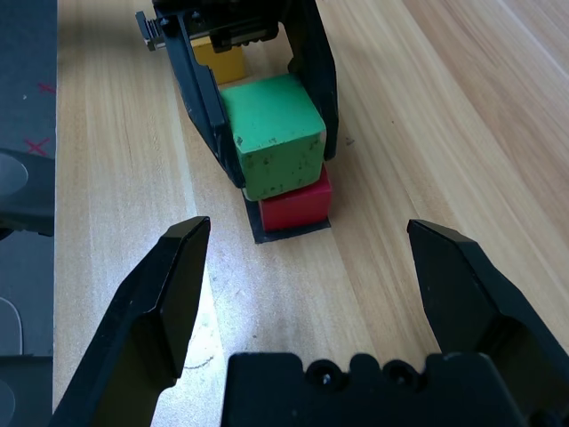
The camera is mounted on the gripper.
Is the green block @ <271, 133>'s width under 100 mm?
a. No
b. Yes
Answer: b
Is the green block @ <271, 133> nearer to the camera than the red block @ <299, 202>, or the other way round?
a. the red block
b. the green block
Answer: b
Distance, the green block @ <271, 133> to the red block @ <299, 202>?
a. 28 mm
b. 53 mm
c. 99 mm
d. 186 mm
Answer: b
